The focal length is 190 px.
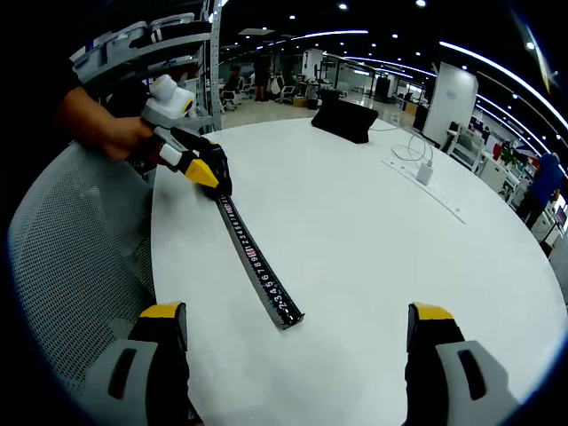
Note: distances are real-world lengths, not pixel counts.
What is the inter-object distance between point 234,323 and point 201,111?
1.40 m

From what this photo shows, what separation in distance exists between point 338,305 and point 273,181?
0.851ft

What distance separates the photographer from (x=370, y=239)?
270mm

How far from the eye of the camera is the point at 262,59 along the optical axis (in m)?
4.04

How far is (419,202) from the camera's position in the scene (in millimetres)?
353

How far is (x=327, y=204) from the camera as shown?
323 mm

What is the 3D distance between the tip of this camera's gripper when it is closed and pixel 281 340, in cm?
7.5

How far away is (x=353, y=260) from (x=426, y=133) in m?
5.78

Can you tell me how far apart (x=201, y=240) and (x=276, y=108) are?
465.1 centimetres

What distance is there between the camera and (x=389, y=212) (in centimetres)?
32.0

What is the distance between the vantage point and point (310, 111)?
396.2 cm

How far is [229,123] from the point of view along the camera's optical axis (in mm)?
3010

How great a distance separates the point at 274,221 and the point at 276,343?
17.5 cm

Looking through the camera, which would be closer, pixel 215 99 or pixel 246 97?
pixel 215 99

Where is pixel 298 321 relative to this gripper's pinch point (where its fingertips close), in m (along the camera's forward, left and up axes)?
(0.050, -0.004, -0.047)

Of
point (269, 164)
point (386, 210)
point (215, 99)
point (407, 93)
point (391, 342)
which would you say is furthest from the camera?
point (407, 93)

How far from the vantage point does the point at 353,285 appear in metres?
0.21

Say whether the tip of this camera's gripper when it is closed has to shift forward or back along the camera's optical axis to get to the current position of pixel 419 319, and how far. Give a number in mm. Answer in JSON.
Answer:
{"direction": "back", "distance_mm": 50}

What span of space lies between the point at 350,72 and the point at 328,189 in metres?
6.68

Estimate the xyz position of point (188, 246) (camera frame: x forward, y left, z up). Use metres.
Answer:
(0.240, 0.148, -0.041)

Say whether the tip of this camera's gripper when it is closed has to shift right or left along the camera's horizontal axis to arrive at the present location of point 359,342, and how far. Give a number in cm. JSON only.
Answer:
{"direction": "right", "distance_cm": 7.0}

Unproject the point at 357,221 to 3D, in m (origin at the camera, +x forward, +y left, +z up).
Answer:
(0.297, -0.108, -0.006)

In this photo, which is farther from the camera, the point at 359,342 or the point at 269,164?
the point at 269,164

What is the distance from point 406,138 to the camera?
75.1 centimetres

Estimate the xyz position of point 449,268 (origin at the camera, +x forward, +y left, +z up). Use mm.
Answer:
(228, -269, -86)

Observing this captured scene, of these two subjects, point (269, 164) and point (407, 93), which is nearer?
point (269, 164)

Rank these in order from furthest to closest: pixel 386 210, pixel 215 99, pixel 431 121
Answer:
pixel 431 121 → pixel 215 99 → pixel 386 210
